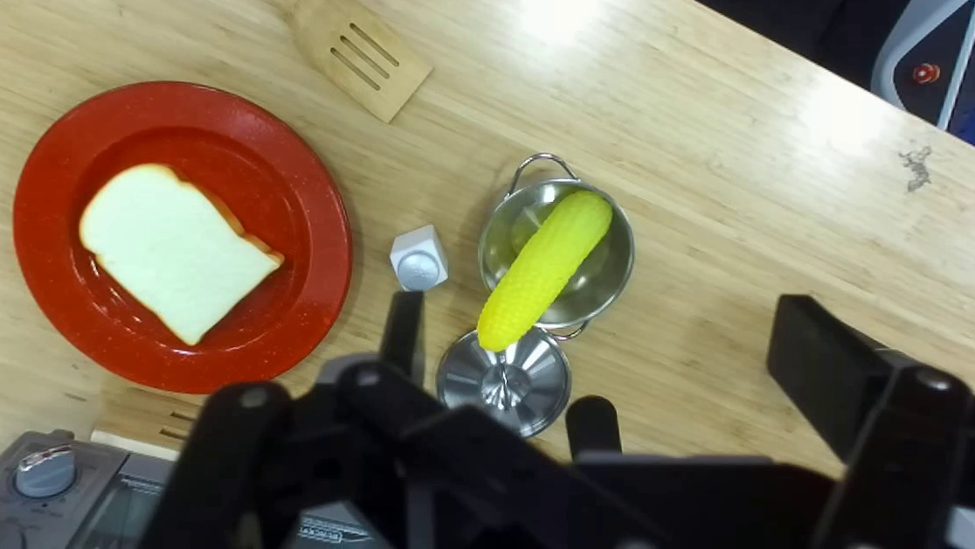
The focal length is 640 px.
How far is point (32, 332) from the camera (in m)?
0.54
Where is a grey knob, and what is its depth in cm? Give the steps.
Position in the image: (45, 472)
Opposite edges: (39, 451), (52, 496)
Apparent size = √((52 - 39)² + (496 - 451)²) = 47 px
Real size ≈ 3.2 cm
Distance = focal length · real size / apparent size = 640 · 3.2 / 47 = 43.6 cm
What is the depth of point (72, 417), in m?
0.56
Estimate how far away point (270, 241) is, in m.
0.52
